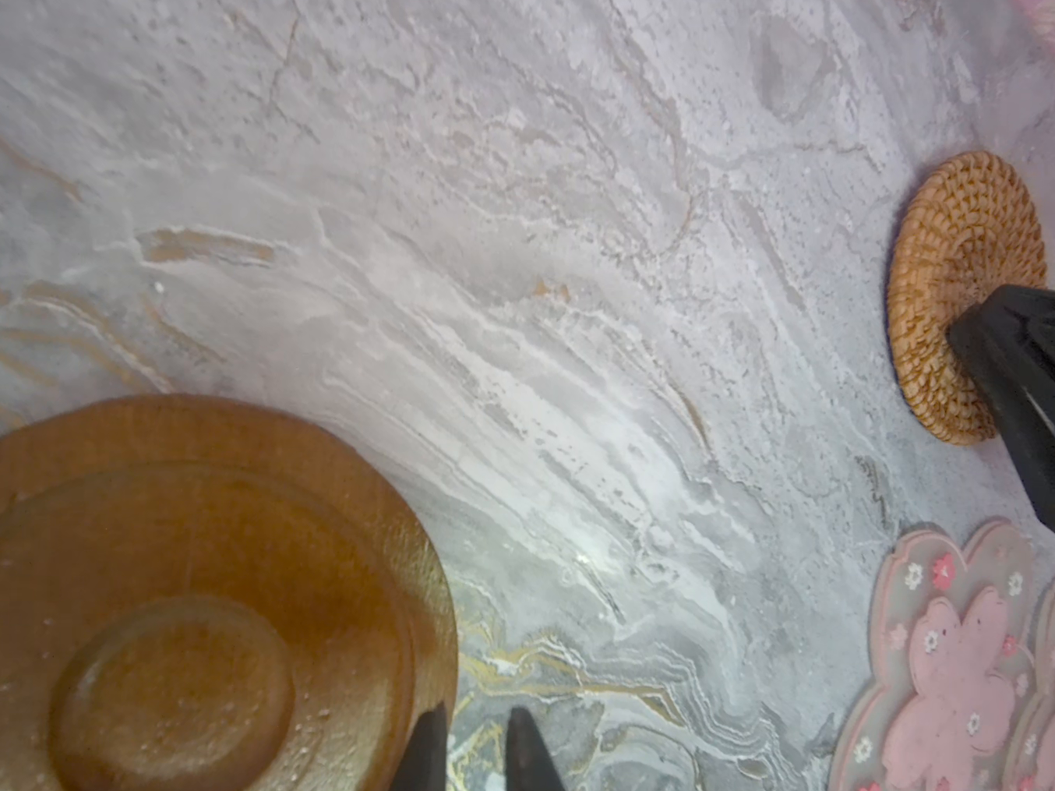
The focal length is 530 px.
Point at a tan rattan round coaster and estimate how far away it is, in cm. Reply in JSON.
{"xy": [968, 248], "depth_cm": 20.5}
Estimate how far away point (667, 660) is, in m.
0.159
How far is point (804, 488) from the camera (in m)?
0.181
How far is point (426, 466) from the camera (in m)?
0.126
